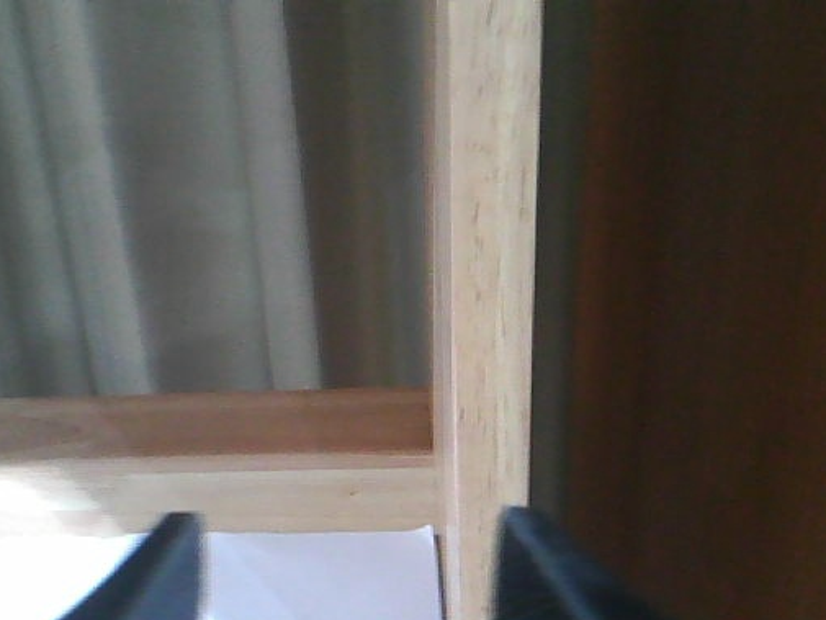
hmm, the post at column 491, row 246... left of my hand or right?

right

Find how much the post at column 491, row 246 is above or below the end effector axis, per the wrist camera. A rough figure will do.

up: 3 cm

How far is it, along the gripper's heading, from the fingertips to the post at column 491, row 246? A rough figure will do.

6 cm

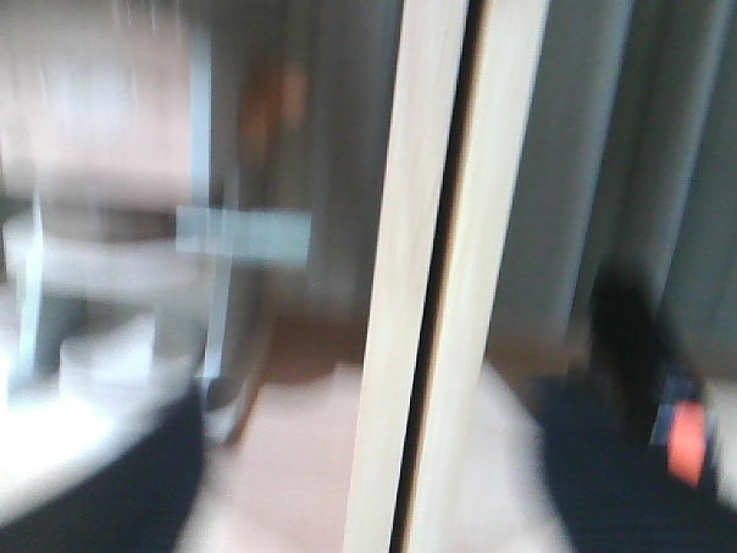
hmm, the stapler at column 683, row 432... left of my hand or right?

right

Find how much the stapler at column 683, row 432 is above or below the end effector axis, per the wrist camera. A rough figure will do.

down: 12 cm

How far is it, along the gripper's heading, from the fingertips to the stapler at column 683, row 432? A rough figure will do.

15 cm

